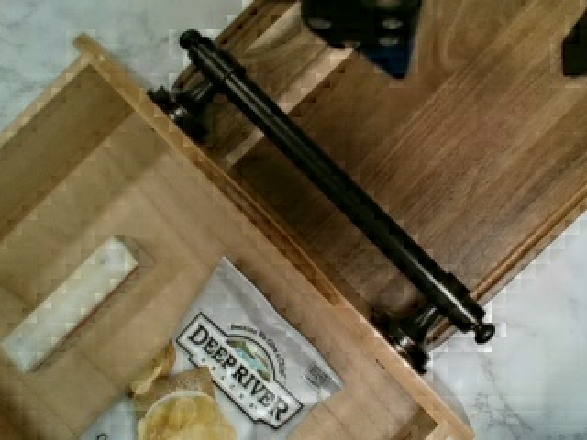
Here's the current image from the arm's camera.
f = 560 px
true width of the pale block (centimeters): 2.9
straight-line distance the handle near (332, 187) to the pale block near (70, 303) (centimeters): 20.9
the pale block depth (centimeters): 41.0
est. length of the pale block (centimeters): 11.4
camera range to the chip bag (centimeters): 40.3
